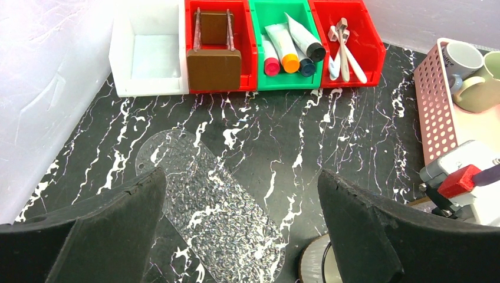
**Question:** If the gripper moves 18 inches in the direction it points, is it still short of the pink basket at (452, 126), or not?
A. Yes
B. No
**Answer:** B. No

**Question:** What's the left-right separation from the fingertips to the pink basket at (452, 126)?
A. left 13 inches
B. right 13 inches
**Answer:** B. right 13 inches

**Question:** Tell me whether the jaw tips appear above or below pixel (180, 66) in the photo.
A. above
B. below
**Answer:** B. below

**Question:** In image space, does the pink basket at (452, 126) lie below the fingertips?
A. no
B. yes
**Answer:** A. no

